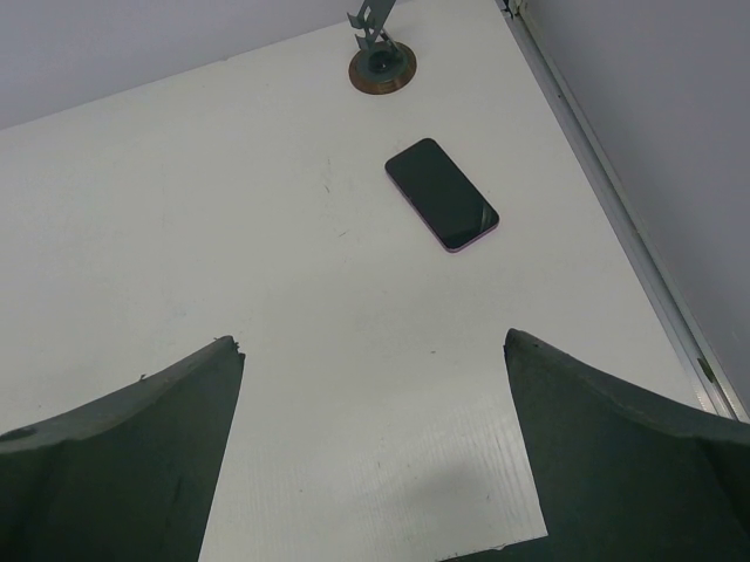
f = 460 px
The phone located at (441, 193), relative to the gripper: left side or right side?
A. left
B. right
B
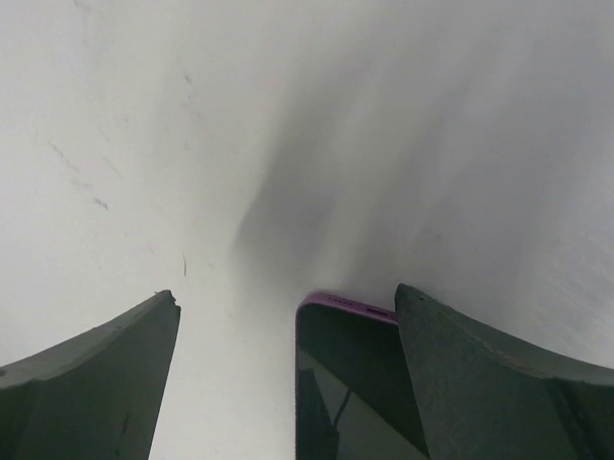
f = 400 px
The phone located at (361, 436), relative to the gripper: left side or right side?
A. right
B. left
A
